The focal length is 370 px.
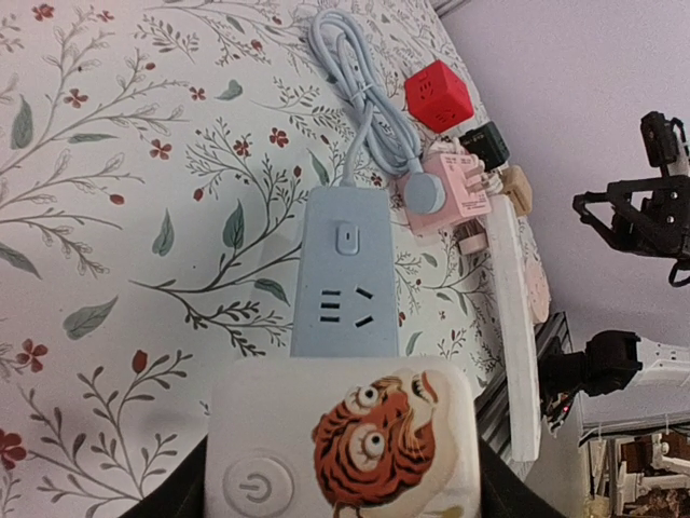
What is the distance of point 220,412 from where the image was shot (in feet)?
0.219

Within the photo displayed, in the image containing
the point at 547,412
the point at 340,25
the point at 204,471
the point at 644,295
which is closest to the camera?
the point at 204,471

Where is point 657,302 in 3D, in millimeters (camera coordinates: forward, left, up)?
(536, -622, -96)

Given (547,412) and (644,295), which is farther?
(644,295)

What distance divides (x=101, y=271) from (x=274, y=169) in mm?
136

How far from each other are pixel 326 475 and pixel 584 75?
0.791m

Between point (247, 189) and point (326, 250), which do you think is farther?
point (247, 189)

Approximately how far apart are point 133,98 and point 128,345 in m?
0.145

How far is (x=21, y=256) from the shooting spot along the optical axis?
0.127 meters

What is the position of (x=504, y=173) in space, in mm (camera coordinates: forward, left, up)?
(498, -239, 119)

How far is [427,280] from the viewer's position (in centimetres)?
33.9

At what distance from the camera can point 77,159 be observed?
156mm

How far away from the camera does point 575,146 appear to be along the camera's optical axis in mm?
599

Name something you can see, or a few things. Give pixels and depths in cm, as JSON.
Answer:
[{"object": "blue-grey power strip", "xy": [345, 285], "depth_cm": 15.7}]

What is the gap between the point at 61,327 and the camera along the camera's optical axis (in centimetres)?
13.4

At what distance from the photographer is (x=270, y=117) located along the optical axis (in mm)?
260

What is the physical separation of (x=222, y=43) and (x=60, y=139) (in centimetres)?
15.1

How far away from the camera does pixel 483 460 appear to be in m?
0.070
